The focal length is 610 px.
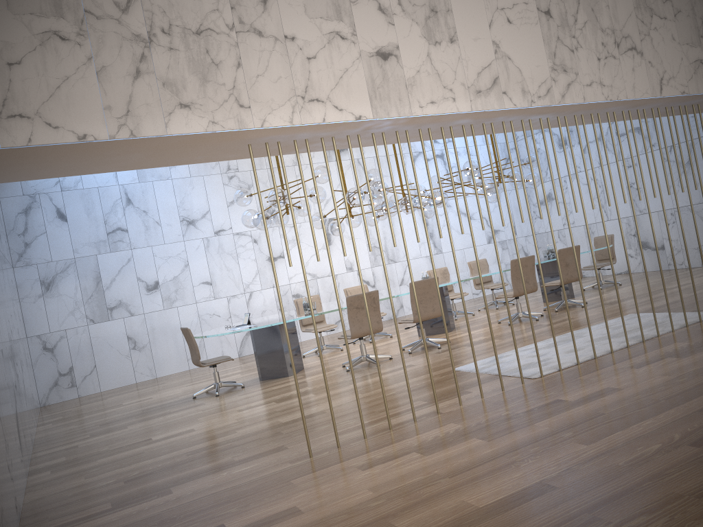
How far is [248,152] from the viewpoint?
5197mm

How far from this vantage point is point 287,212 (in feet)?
30.4

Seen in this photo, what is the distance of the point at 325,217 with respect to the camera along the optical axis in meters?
9.96

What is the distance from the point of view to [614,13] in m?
6.22

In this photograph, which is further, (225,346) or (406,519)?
(225,346)

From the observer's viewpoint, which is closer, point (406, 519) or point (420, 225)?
point (406, 519)

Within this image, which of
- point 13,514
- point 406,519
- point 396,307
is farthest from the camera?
point 396,307

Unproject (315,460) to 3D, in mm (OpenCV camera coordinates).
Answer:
(-271, 1479, 4579)

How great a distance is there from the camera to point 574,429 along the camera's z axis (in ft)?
13.6

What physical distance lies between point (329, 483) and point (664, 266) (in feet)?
36.8

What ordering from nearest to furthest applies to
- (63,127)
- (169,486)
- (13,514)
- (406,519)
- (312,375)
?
1. (406,519)
2. (63,127)
3. (13,514)
4. (169,486)
5. (312,375)

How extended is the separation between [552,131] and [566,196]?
1.63 metres

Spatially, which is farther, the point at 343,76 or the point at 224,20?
the point at 343,76

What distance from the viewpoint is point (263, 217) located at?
4.67 m

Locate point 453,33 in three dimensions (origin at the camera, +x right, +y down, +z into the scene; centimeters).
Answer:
(89, -200, 529)

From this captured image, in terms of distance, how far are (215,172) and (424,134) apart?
24.2 feet

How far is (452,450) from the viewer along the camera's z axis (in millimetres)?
4190

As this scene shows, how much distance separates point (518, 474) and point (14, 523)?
3.41 metres

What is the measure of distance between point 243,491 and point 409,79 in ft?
11.3

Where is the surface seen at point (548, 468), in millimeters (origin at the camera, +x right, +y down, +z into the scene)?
(1151, 1195, 3550)

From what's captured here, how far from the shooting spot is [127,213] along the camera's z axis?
38.1 ft

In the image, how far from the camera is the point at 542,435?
4.13m

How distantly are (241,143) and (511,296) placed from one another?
5.89 metres
